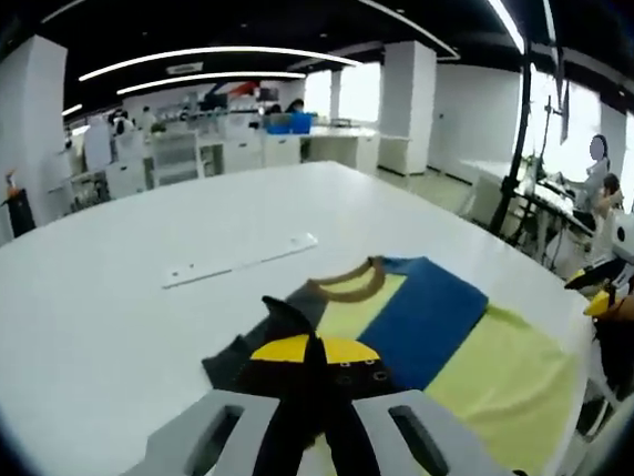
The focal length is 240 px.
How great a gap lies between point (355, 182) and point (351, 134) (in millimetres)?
2097

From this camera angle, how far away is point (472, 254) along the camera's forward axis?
423 millimetres

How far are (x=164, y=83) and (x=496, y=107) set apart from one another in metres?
7.20

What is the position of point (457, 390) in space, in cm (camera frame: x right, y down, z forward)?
(15.7, 16.9, 18.7)

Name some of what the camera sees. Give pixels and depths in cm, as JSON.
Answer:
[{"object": "long white strip", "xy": [241, 261], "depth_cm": 38.5}]

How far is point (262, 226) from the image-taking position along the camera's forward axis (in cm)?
49.1

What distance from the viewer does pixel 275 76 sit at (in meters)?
5.46

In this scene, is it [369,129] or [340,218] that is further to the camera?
[369,129]

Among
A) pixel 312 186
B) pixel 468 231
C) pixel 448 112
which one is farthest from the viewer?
pixel 448 112

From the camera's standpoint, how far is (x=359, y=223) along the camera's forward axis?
524 mm

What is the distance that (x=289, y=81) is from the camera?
19.055 feet

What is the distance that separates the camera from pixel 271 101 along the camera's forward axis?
4.37m

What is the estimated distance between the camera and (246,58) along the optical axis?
4362 mm

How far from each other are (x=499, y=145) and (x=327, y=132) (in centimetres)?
313.0

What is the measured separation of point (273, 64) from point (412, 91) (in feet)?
13.38

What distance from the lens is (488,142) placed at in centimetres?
314.3

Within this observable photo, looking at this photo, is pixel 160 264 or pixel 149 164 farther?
pixel 149 164

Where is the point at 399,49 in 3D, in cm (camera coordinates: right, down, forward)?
(142.9, -323.3, 289.0)
